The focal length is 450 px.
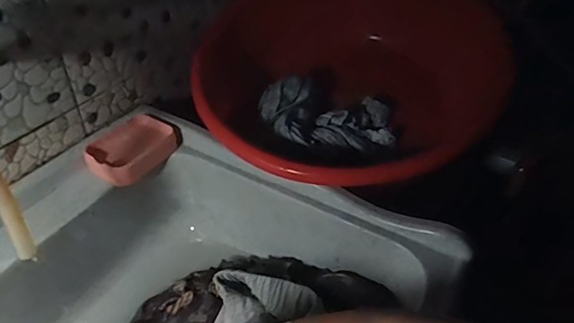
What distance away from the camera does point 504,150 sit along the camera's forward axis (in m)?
0.917

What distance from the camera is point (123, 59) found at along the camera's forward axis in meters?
0.693

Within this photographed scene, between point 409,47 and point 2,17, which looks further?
point 409,47

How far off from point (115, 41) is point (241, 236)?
1.171 feet

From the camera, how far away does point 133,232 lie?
2.360 ft

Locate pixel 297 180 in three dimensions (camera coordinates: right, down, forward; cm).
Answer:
(1.5, 2.7, 62.8)

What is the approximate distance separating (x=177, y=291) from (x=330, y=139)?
1.127 ft

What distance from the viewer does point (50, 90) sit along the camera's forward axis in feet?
1.987

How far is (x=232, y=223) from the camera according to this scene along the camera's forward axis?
0.729 m

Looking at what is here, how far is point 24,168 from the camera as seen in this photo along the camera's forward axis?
613 millimetres

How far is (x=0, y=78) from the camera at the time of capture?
544mm

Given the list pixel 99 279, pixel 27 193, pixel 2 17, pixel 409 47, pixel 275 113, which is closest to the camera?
pixel 2 17

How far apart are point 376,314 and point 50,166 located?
519 millimetres

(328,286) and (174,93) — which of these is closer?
(328,286)

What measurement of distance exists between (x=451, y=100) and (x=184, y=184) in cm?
60.0

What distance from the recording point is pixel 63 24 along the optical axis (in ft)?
1.937

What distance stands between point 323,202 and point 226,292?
0.180 m

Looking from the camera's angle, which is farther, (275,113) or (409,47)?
(409,47)

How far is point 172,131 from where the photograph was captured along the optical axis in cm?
69.6

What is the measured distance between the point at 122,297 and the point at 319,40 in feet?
2.288

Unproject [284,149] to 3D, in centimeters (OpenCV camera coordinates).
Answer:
(-0.5, -2.0, 75.2)

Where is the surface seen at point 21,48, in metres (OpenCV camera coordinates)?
(-0.326, -0.139, 0.554)

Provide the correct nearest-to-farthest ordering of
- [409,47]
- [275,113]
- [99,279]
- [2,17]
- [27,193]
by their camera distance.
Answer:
[2,17], [27,193], [99,279], [275,113], [409,47]
